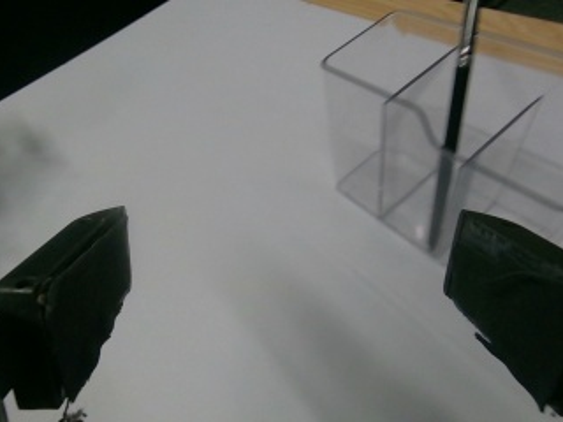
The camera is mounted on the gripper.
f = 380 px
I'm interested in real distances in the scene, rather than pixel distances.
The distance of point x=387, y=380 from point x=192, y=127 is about 26.2 centimeters.
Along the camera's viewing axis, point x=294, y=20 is 42.9 centimeters out.
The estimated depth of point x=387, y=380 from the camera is 19.9 centimeters.
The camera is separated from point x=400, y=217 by 23.6 centimeters.
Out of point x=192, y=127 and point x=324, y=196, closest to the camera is point x=324, y=196.
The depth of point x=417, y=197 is 21.0 centimeters.
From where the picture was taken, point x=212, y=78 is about 39.3 centimeters away.
